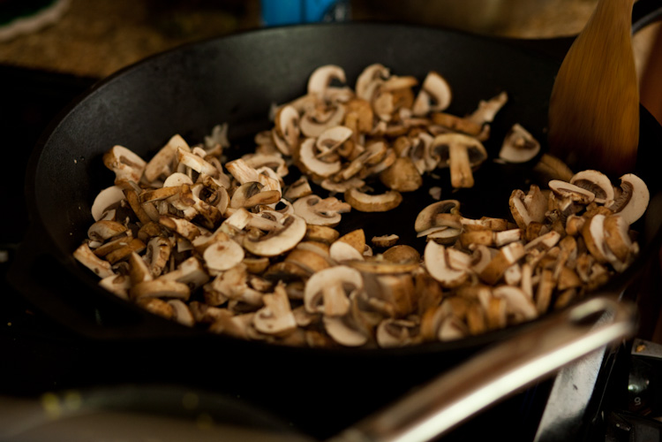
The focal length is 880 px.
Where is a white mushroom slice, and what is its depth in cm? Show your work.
Pixel: (277, 238)
Edge pixels: (249, 251), (304, 225)
Size in the image = √((304 - 249)² + (251 - 225)²) = 61 px
True size ≈ 2.8 cm
Depth = focal length · true size / size in the image = 880 · 2.8 / 61 = 40.4 cm
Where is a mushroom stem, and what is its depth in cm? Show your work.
Pixel: (460, 166)
Edge pixels: (455, 144), (463, 186)
Size in the image = √((463 - 455)² + (186 - 144)²) = 43 px
True size ≈ 2.3 cm
Depth = focal length · true size / size in the image = 880 · 2.3 / 43 = 47.1 cm
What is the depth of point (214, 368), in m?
0.346
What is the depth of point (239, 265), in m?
0.396
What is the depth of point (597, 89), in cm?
44.5
